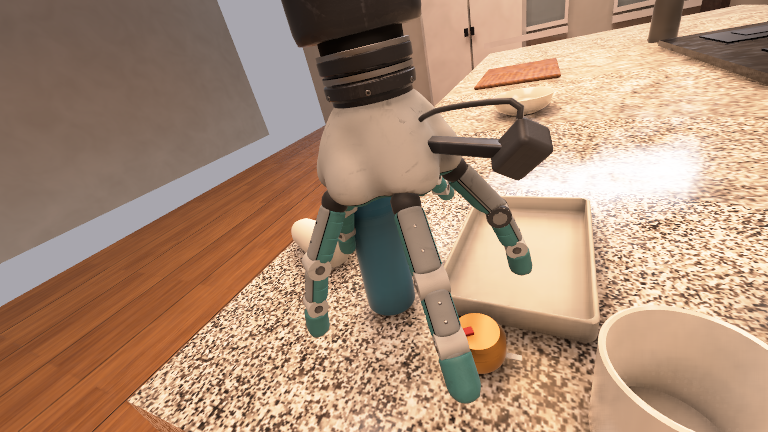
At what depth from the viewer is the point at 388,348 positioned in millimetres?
337

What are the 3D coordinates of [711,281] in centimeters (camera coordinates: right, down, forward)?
(34.0, 6.8, 32.5)

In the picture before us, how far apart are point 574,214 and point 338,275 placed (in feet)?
1.191

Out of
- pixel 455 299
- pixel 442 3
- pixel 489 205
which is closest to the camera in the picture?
pixel 489 205

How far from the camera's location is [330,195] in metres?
0.202

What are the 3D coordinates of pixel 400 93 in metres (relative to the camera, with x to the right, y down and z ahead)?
(0.010, -0.073, 0.186)

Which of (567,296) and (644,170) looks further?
(644,170)

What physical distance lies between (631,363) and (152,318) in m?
2.516

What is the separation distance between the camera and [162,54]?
4.931m

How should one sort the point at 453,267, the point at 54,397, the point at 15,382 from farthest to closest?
the point at 15,382
the point at 54,397
the point at 453,267

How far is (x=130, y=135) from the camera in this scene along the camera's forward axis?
14.990ft

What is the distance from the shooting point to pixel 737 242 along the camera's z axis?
1.186 ft

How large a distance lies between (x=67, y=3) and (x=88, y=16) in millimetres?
210

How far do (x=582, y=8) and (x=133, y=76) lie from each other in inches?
241.91

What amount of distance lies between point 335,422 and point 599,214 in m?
0.446

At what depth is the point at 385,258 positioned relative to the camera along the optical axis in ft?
1.092

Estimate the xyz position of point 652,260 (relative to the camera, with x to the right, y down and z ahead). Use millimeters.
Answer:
(314, 52, 365)

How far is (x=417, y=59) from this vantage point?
15.712 ft

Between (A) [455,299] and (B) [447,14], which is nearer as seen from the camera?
(A) [455,299]

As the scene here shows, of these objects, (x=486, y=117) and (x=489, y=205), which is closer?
(x=489, y=205)

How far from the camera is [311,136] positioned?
19.136 ft

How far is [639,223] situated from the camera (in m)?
0.425

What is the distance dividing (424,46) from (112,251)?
462.3 cm
